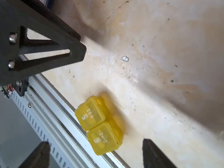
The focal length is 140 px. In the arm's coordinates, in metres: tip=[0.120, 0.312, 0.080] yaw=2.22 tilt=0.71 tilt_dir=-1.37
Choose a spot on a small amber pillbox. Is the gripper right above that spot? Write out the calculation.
Small amber pillbox: pixel (98, 125)
Going straight down, the gripper lands at: (135, 113)
Offset right in the image: about -0.032 m
Offset up in the image: about -0.014 m
Image right, in the arm's axes = (cos(yaw), sin(yaw)) = (cos(2.22), sin(2.22)) = (-0.605, 0.797)
Image up, in the arm's axes = (-sin(yaw), cos(yaw)) = (-0.797, -0.605)
Move = offset right * image right + offset up * image up = -0.032 * (-0.605, 0.797) + (-0.014) * (-0.797, -0.605) = (0.031, -0.017) m
Target = tip + move = (0.120, 0.312) + (0.031, -0.017) = (0.151, 0.295) m
Distance to move = sqrt(0.031^2 + (-0.017)^2) = 0.035 m
Lined up (within 0.02 m)? 0.035 >= 0.02, so no
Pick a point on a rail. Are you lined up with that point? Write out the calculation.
Rail: pixel (66, 123)
Going straight down, the gripper lands at: (135, 113)
Offset right in the image: about -0.115 m
Offset up in the image: about -0.051 m
Image right, in the arm's axes = (cos(yaw), sin(yaw)) = (cos(2.22), sin(2.22)) = (-0.605, 0.797)
Image up, in the arm's axes = (-sin(yaw), cos(yaw)) = (-0.797, -0.605)
Move = offset right * image right + offset up * image up = -0.115 * (-0.605, 0.797) + (-0.051) * (-0.797, -0.605) = (0.110, -0.061) m
Target = tip + move = (0.120, 0.312) + (0.110, -0.061) = (0.230, 0.251) m
Distance to move = sqrt(0.110^2 + (-0.061)^2) = 0.126 m
Lined up (within 0.02 m)? 0.126 >= 0.02, so no
